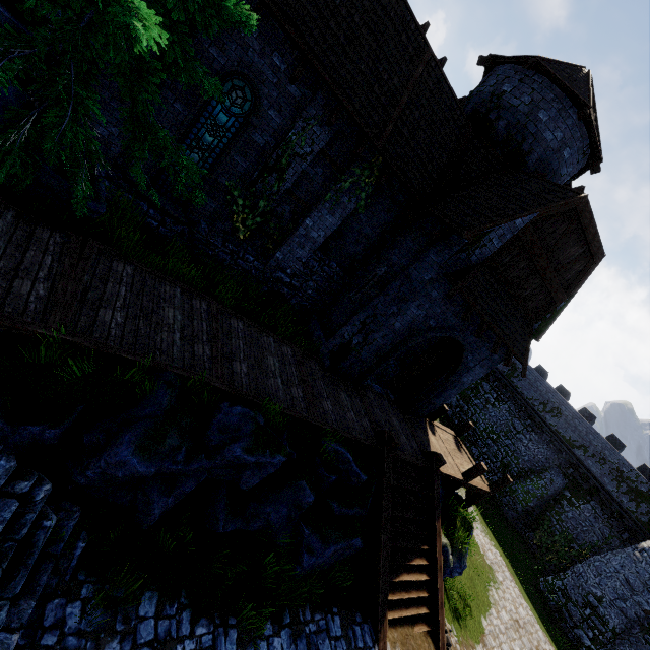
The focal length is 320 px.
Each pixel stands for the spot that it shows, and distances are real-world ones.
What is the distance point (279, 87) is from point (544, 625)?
30001 millimetres

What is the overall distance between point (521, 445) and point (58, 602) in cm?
3563

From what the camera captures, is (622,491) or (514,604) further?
(622,491)

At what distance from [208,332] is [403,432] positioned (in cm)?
825

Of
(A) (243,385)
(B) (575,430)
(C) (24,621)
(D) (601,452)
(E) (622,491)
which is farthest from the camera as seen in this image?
(B) (575,430)

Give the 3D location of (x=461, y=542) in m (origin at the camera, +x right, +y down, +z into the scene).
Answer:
(5.05, 8.05, 12.02)

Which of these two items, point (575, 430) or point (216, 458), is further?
point (575, 430)

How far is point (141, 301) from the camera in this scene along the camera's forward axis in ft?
21.9

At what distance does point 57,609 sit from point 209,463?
2.50 m

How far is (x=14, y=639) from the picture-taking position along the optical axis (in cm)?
387

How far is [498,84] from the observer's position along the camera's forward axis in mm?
12086

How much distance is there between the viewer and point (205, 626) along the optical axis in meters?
5.46

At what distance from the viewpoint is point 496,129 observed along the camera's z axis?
1182 centimetres

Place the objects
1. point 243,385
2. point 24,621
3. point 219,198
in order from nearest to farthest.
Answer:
point 24,621, point 243,385, point 219,198

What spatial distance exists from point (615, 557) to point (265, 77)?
108 feet

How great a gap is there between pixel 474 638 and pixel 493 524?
12.5m

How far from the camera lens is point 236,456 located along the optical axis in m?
5.61

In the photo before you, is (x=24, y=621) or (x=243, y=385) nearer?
(x=24, y=621)

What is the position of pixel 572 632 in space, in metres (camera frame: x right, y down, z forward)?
(15.91, 19.76, 20.91)

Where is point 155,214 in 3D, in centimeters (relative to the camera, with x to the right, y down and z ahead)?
(-481, -314, 925)

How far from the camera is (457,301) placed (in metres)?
10.6

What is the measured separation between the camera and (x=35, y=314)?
478 centimetres

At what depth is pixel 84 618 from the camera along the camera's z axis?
448cm
